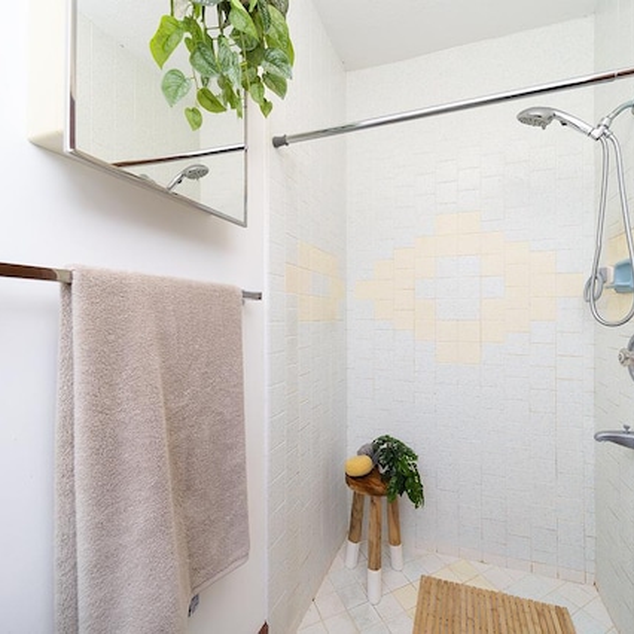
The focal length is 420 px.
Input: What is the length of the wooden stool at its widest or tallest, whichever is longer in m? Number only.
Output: 0.48
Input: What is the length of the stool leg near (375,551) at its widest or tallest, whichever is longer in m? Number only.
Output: 0.39
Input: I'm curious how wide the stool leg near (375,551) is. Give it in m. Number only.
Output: 0.04
